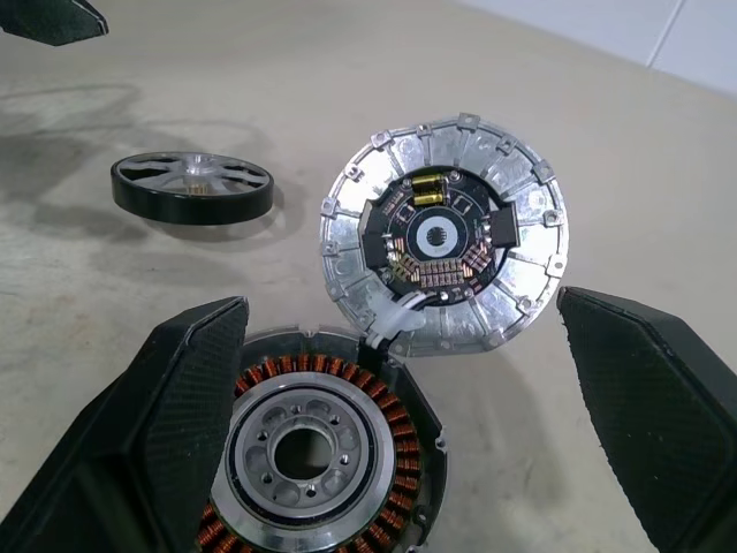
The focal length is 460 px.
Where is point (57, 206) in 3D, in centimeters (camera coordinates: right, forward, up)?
(-17.3, 25.4, 3.9)

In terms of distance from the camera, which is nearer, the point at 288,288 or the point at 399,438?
the point at 399,438

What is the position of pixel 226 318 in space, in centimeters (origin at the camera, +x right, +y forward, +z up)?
(-2.7, 8.9, -0.8)

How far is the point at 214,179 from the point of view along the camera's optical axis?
0.254 meters

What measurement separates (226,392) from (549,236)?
9.8cm

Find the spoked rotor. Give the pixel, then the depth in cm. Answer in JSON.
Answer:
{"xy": [194, 184], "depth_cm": 24.4}

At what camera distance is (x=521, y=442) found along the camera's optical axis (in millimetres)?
167

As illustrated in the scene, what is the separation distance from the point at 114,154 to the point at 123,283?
0.129m

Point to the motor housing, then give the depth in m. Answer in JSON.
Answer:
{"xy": [324, 462], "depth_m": 0.145}

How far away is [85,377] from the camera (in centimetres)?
17.6

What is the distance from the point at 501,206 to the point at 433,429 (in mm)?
76

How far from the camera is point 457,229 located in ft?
0.458

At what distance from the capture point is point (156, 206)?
22.2 cm

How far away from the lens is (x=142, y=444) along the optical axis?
0.058 metres

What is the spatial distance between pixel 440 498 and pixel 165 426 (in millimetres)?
109

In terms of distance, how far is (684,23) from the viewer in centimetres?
48.7

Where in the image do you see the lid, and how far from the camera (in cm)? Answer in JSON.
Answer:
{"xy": [443, 248], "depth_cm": 14.0}

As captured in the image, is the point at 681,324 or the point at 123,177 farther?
the point at 123,177

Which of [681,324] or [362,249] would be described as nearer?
[681,324]

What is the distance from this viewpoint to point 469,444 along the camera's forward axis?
16.6 cm
